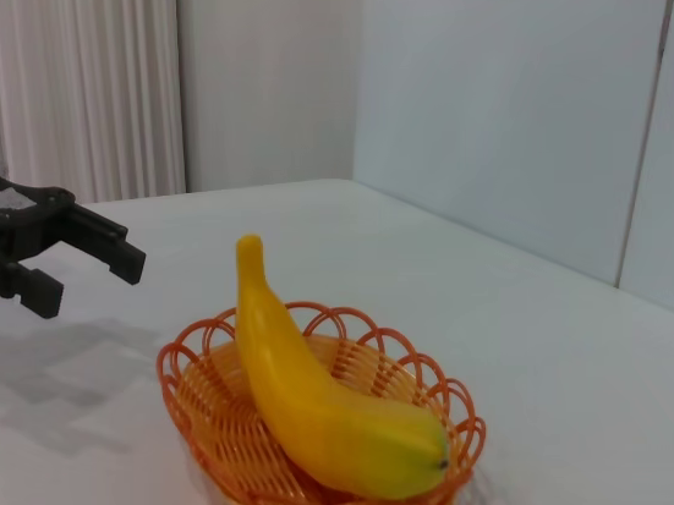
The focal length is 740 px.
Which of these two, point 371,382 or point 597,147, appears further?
point 597,147

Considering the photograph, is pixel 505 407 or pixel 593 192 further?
pixel 593 192

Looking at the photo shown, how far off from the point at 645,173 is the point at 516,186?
12.9cm

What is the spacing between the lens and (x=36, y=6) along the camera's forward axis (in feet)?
4.999

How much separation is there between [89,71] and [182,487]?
144.8 cm

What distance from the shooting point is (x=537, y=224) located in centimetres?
65.9

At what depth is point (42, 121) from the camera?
5.267 ft

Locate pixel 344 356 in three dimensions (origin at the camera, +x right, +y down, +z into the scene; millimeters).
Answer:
(4, 59, 416)

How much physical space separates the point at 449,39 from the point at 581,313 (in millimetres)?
320

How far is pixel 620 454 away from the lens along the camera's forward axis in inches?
14.82

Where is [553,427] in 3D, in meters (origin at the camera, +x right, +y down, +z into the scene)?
(0.115, 0.093, 0.394)

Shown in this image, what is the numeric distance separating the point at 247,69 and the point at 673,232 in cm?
101.5

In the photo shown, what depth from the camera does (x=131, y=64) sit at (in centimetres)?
164.6

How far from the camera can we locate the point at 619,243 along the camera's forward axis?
0.593 metres

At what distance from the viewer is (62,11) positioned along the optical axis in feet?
5.077

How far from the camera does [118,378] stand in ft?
1.404

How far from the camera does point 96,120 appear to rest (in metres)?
1.653

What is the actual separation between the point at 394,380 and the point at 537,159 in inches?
12.98

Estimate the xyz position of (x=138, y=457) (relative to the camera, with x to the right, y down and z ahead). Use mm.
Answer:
(-95, 99, 354)

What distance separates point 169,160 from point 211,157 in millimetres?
154

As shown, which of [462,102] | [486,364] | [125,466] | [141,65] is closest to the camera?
[125,466]

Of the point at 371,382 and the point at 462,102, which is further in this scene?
the point at 462,102

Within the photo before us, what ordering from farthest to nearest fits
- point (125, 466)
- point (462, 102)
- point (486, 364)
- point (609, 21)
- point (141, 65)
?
point (141, 65)
point (462, 102)
point (609, 21)
point (486, 364)
point (125, 466)
